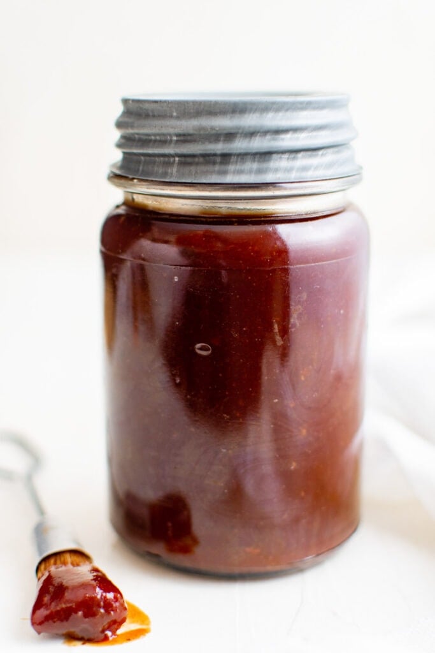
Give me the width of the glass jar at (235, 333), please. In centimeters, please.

7.4 centimeters

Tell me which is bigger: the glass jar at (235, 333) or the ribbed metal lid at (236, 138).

the glass jar

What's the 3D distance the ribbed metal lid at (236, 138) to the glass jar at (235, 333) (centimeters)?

5.5 centimeters

